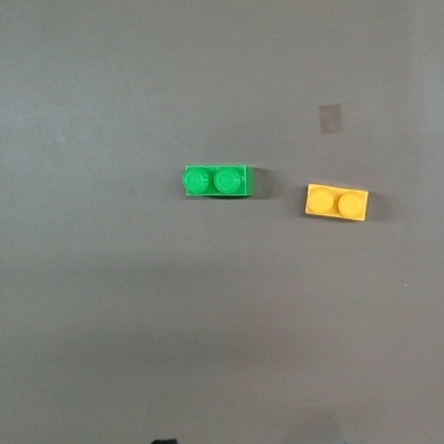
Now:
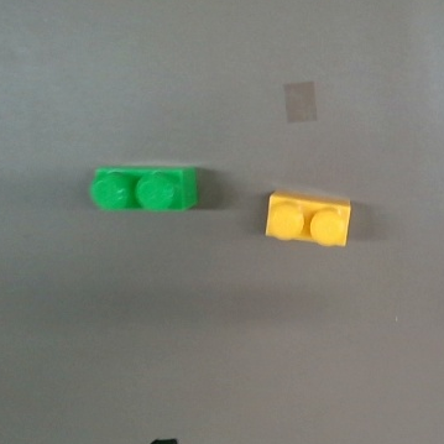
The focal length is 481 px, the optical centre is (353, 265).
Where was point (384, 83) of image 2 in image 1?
[392, 104]
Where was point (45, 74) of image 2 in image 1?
[151, 103]
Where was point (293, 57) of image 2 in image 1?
[326, 87]
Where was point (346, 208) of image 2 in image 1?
[365, 192]
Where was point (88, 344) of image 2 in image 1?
[167, 304]
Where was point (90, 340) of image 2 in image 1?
[169, 301]
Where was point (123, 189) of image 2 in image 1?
[205, 176]
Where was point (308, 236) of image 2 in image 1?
[336, 212]
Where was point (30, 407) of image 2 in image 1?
[120, 356]
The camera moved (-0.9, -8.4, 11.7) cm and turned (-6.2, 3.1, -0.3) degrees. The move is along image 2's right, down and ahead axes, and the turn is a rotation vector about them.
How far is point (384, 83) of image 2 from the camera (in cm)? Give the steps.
In image 1: (392, 104)
Lens distortion: small
With the camera's turn undone = (392, 104) rotated by (6.2, -3.1, 0.3) degrees = (368, 44)
Shift in y = 44 − 83 = -39 px
Pixels from centre = 44 − 265 = -221 px
Depth = (focal length × move down − pixels from centre × move ahead) / shift = (481 × (-8.4) − (-221) × 11.7) / (-39) = (-4040.4 − (-2585.7)) / (-39) = -1454.7 / (-39) = 37.3 cm
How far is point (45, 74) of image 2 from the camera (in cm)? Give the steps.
In image 1: (151, 103)
Lens distortion: too large to triangulate
Depth ≈ 36.2 cm
